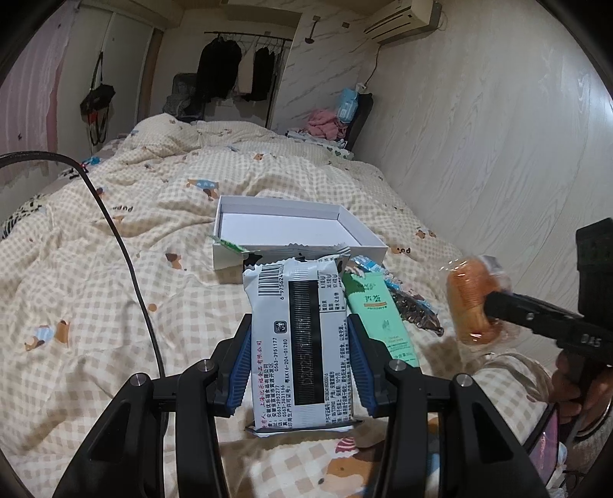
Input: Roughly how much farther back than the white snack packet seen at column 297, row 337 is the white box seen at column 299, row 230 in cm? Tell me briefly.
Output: 34.3 cm, approximately.
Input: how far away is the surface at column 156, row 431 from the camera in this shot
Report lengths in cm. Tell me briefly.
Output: About 5.1 cm.
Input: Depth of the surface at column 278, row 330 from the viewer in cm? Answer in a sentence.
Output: The surface at column 278, row 330 sits about 10.1 cm away.
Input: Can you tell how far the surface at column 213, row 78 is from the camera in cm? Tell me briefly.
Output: Looks like 167.1 cm.
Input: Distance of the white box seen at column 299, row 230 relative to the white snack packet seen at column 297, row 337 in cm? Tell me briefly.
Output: Straight line: 35.6 cm.
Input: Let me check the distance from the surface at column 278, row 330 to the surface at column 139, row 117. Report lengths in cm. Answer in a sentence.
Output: My estimate is 297.5 cm.
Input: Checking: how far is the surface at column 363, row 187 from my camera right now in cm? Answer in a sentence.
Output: The camera is 86.2 cm from the surface at column 363, row 187.
